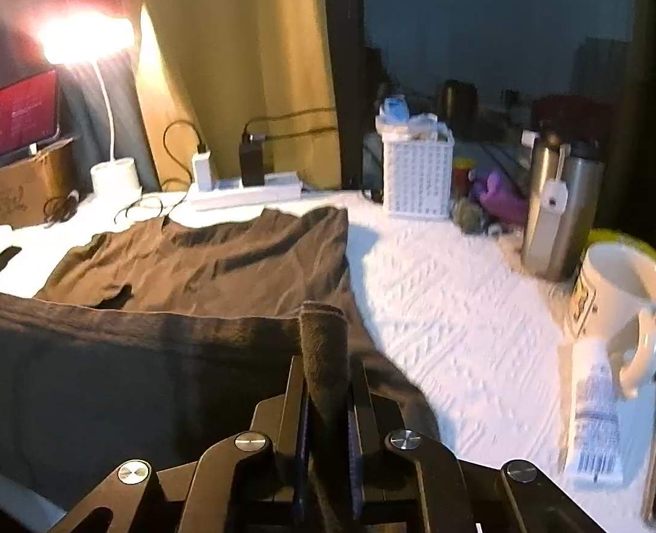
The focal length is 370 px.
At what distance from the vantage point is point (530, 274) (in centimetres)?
38.8

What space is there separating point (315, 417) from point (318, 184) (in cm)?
55.8

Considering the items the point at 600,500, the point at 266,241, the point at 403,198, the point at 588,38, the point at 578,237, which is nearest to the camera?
the point at 600,500

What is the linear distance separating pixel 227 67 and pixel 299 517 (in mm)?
609

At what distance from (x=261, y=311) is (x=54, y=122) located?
569mm

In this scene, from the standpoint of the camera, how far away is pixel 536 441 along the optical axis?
0.216m

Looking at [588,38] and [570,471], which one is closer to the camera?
[570,471]

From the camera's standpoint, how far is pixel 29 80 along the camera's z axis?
50.1 centimetres

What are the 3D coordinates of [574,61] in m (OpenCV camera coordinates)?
(0.626, -0.522, 0.690)

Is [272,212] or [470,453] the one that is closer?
[470,453]

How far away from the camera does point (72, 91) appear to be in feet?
1.719

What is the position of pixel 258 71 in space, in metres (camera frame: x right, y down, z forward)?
(-0.108, -0.309, 0.528)

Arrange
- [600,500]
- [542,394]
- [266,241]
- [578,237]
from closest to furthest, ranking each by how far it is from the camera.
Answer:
[600,500]
[542,394]
[578,237]
[266,241]

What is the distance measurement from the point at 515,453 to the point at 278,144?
55.8 centimetres

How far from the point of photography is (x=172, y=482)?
64 mm

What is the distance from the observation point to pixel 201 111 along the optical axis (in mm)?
557

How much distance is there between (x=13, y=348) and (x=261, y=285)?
26.9cm

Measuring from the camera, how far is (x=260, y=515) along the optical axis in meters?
0.062

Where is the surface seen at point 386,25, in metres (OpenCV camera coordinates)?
(0.115, -0.476, 0.623)

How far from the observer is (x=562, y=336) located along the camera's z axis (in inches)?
11.79

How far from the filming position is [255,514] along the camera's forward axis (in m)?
0.061

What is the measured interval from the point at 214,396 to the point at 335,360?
0.203ft
